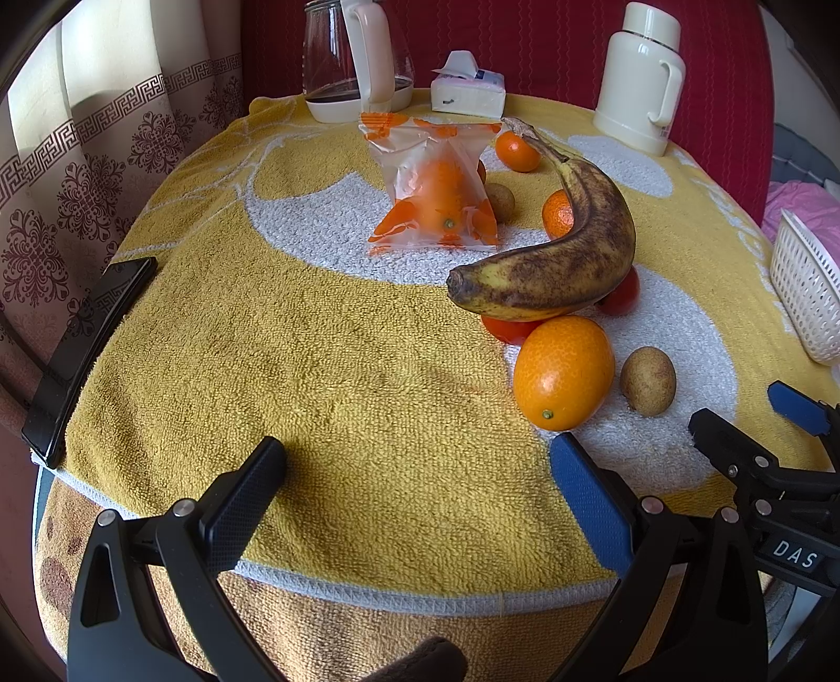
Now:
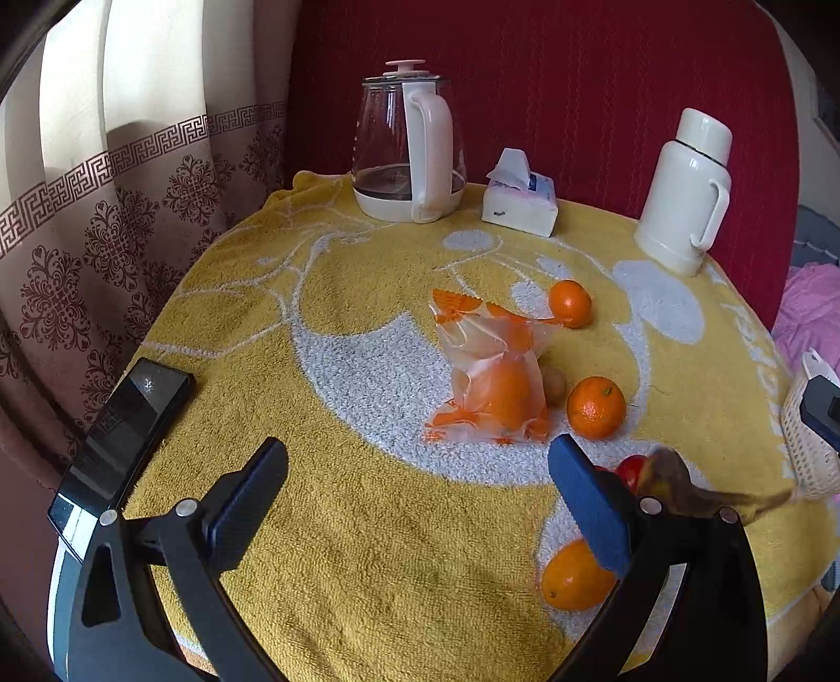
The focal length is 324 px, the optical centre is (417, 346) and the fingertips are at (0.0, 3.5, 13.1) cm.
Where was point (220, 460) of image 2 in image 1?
[173, 314]
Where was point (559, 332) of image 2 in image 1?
[508, 173]
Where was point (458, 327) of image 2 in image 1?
[388, 139]
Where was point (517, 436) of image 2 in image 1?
[464, 236]
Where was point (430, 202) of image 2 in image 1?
[376, 94]
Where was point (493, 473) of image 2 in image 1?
[443, 275]
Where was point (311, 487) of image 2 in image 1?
[254, 312]
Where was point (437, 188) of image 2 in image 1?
[380, 79]
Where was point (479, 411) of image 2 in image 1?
[413, 197]
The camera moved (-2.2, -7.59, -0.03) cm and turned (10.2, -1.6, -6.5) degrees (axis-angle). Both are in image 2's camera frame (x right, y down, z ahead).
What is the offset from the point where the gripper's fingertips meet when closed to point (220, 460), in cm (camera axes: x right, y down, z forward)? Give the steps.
Match in image 1: (173, 314)
Lens distortion: too large to triangulate
Depth ~ 15.8 cm
Right of the camera ~ -11.7 cm
Down from the camera ~ 6.8 cm
From the fingertips = (right, down, depth) - fingertips = (-11.7, 6.8, 15.8) - (0.0, 3.5, 13.1) = (-11.7, 3.3, 2.7) cm
Between the fingers? no
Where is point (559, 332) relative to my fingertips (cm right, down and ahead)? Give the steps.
Match in image 1: (508, 173)
Lens distortion: too large to triangulate
Depth ~ 24.8 cm
Right of the camera ~ 11.7 cm
Down from the camera ~ -1.1 cm
From the fingertips = (right, down, depth) - fingertips = (11.7, -1.1, 24.8) - (0.0, 3.5, 13.1) = (11.7, -4.6, 11.7) cm
Between the fingers? no
